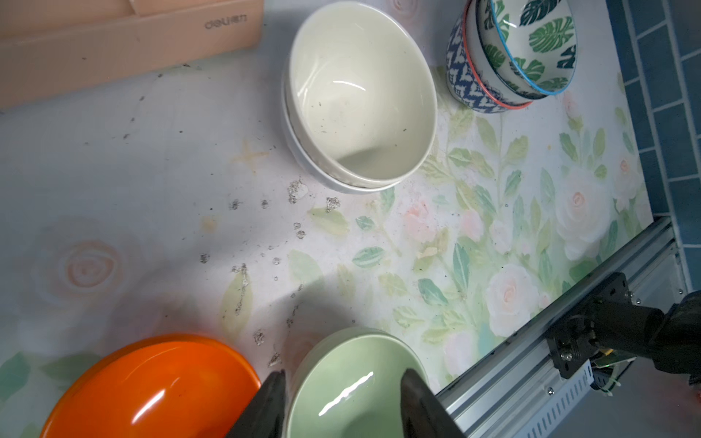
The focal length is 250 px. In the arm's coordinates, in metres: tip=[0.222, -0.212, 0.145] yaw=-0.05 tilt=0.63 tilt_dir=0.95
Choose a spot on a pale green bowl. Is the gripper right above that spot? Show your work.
Pale green bowl: pixel (351, 370)
Going straight down, the gripper lands at: (290, 297)
Error right in the picture ≈ 0.049 m
Error up in the picture ≈ -0.057 m
Picture right, in the arm's axes = (cos(yaw), sin(yaw)) = (cos(-0.05), sin(-0.05)) = (0.999, -0.050)
Picture up, in the arm's axes = (-sin(yaw), cos(yaw)) = (0.050, 0.999)
Move = error right × picture right + error up × picture up = 0.049 × (0.999, -0.050) + (-0.057) × (0.050, 0.999) = (0.046, -0.059) m
New position = tip + move = (0.222, -0.212) + (0.046, -0.059) = (0.268, -0.271) m
Distance to move = √(0.046² + (-0.059)²) = 0.075 m
Lined up (within 0.02 m)? 0.075 ≥ 0.02, so no
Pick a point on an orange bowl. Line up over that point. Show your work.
Orange bowl: pixel (176, 385)
Going straight down, the gripper lands at: (290, 297)
Error right in the picture ≈ -0.082 m
Error up in the picture ≈ -0.048 m
Picture right, in the arm's axes = (cos(yaw), sin(yaw)) = (cos(-0.05), sin(-0.05)) = (0.999, -0.050)
Picture up, in the arm's axes = (-sin(yaw), cos(yaw)) = (0.050, 0.999)
Move = error right × picture right + error up × picture up = -0.082 × (0.999, -0.050) + (-0.048) × (0.050, 0.999) = (-0.084, -0.044) m
New position = tip + move = (0.222, -0.212) + (-0.084, -0.044) = (0.138, -0.256) m
Distance to move = √((-0.084)² + (-0.044)²) = 0.095 m
Lined up already (within 0.02 m)? 0.095 ≥ 0.02, so no
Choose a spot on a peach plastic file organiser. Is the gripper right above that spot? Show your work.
Peach plastic file organiser: pixel (71, 44)
Going straight down, the gripper lands at: (290, 297)
Error right in the picture ≈ -0.131 m
Error up in the picture ≈ 0.155 m
Picture right, in the arm's axes = (cos(yaw), sin(yaw)) = (cos(-0.05), sin(-0.05)) = (0.999, -0.050)
Picture up, in the arm's axes = (-sin(yaw), cos(yaw)) = (0.050, 0.999)
Move = error right × picture right + error up × picture up = -0.131 × (0.999, -0.050) + 0.155 × (0.050, 0.999) = (-0.123, 0.161) m
New position = tip + move = (0.222, -0.212) + (-0.123, 0.161) = (0.099, -0.051) m
Distance to move = √((-0.123)² + 0.161²) = 0.203 m
Lined up (within 0.02 m)? 0.203 ≥ 0.02, so no
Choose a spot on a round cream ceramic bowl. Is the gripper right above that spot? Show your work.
Round cream ceramic bowl: pixel (361, 92)
Going straight down, the gripper lands at: (290, 297)
Error right in the picture ≈ 0.051 m
Error up in the picture ≈ 0.164 m
Picture right, in the arm's axes = (cos(yaw), sin(yaw)) = (cos(-0.05), sin(-0.05)) = (0.999, -0.050)
Picture up, in the arm's axes = (-sin(yaw), cos(yaw)) = (0.050, 0.999)
Move = error right × picture right + error up × picture up = 0.051 × (0.999, -0.050) + 0.164 × (0.050, 0.999) = (0.059, 0.161) m
New position = tip + move = (0.222, -0.212) + (0.059, 0.161) = (0.281, -0.051) m
Distance to move = √(0.059² + 0.161²) = 0.171 m
Lined up (within 0.02 m)? 0.171 ≥ 0.02, so no
